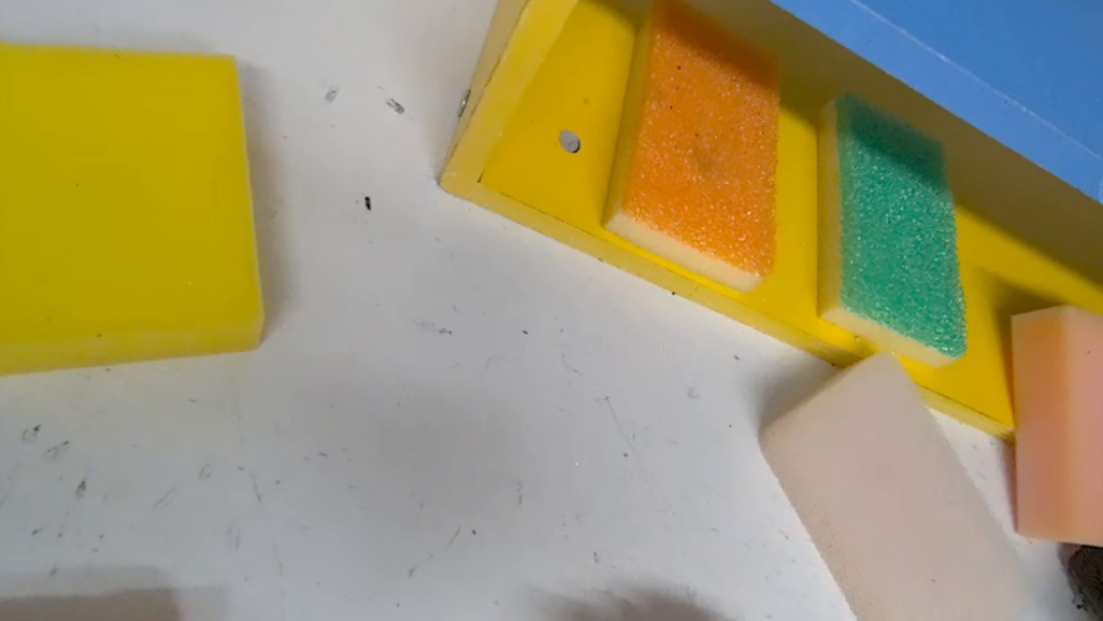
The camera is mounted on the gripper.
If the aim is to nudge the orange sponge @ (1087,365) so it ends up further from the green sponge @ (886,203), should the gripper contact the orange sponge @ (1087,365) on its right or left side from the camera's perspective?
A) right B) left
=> B
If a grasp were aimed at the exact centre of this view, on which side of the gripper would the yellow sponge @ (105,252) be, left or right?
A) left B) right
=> A
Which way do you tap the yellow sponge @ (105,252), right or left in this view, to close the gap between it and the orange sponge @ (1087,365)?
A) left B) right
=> B
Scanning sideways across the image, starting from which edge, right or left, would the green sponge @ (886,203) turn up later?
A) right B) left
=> B
